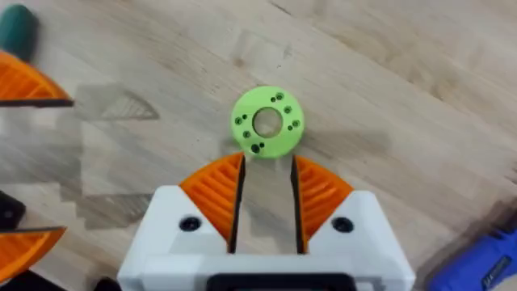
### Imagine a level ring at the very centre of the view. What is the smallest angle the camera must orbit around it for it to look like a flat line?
86 degrees

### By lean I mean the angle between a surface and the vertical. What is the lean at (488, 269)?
84 degrees

